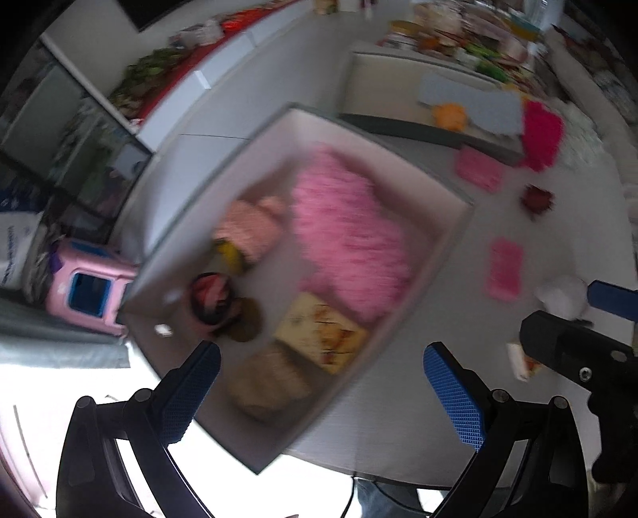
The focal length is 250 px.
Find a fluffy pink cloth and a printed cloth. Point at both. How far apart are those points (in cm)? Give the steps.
Fluffy pink cloth: at (347, 231), depth ≈ 20.5 cm
Printed cloth: at (319, 332), depth ≈ 22.3 cm
Gap in the image plane ≈ 9.4 cm
Depth gap = 22.3 - 20.5 = 1.8 cm
Distance = sqrt(gap in the image plane^2 + depth gap^2) = sqrt(9.4^2 + 1.8^2) = 9.6 cm
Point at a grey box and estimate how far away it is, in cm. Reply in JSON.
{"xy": [413, 214], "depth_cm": 24.4}
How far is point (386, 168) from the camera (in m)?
0.210
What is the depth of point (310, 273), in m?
0.257
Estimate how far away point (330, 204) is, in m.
0.208
